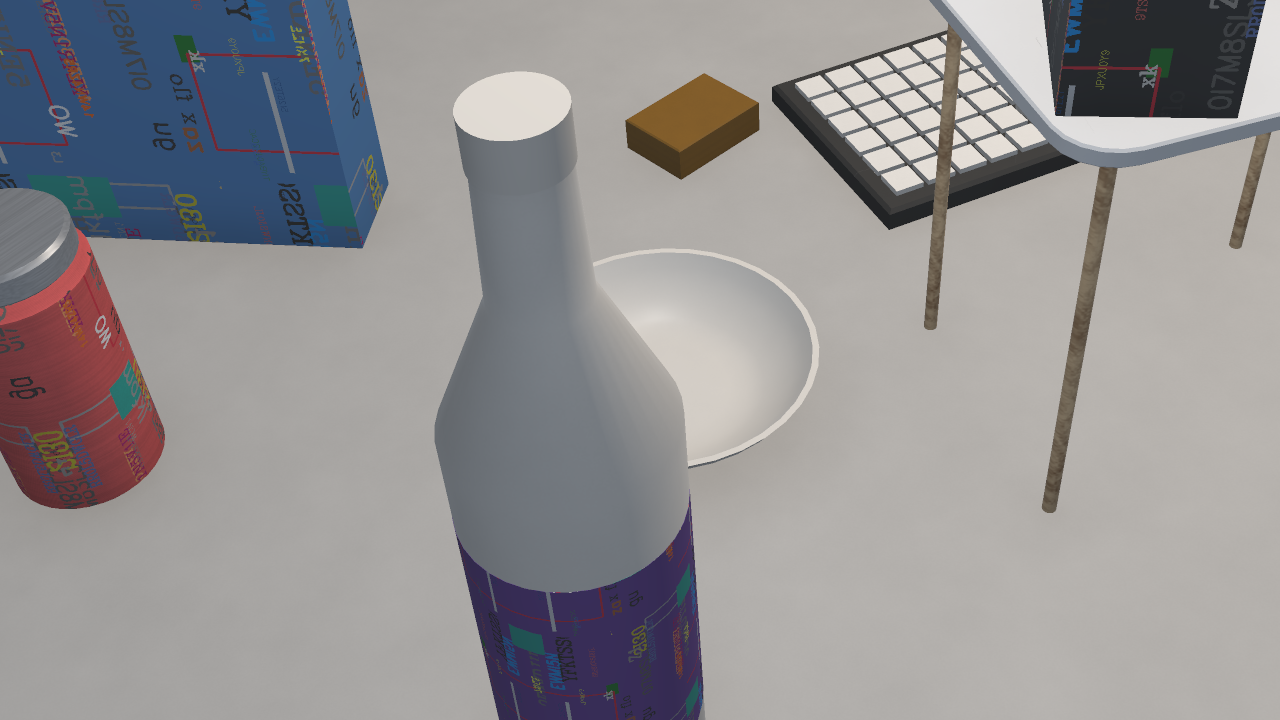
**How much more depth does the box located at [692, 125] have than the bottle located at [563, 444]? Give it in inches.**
Approximately 16.4 inches.

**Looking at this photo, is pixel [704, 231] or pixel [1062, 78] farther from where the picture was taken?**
Pixel [704, 231].

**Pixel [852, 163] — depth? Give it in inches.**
Approximately 33.0 inches.

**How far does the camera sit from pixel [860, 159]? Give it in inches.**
Approximately 33.0 inches.

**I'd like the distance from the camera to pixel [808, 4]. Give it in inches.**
Approximately 38.4 inches.

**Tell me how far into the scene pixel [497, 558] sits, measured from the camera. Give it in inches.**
Approximately 18.7 inches.

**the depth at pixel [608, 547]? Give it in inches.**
Approximately 18.4 inches.

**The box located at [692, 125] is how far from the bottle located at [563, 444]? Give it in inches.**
Approximately 17.5 inches.

